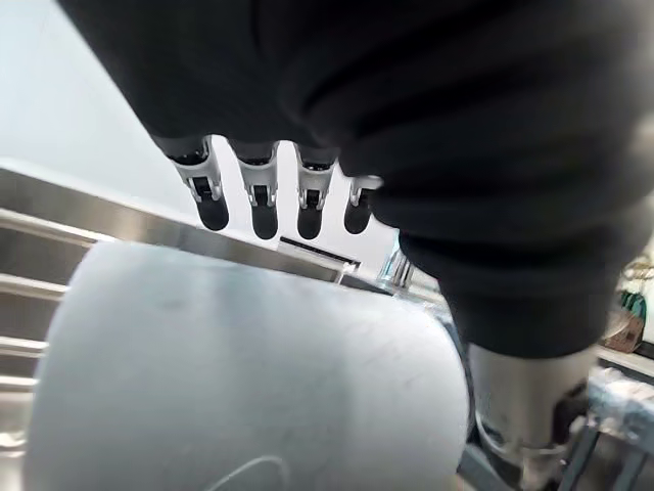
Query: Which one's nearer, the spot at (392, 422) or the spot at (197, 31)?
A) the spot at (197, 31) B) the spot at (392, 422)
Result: A) the spot at (197, 31)
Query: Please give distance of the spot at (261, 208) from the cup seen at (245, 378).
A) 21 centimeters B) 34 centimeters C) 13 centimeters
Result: C) 13 centimeters
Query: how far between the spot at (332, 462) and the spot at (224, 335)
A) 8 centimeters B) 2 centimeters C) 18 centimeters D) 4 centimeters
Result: D) 4 centimeters
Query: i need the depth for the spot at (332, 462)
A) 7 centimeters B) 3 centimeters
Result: A) 7 centimeters
